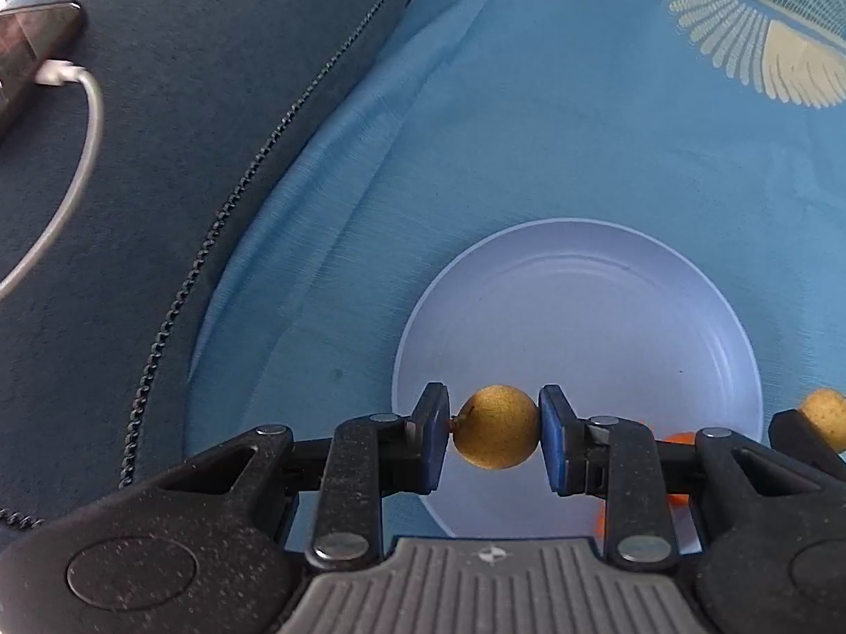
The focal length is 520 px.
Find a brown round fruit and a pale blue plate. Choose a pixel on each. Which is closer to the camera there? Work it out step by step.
Brown round fruit: pixel (497, 434), depth ≈ 12.9 cm
Pale blue plate: pixel (580, 308), depth ≈ 28.1 cm
Depths: 12.9 < 28.1
Answer: brown round fruit
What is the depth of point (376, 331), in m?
0.271
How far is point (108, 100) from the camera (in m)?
0.158
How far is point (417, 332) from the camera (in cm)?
24.9
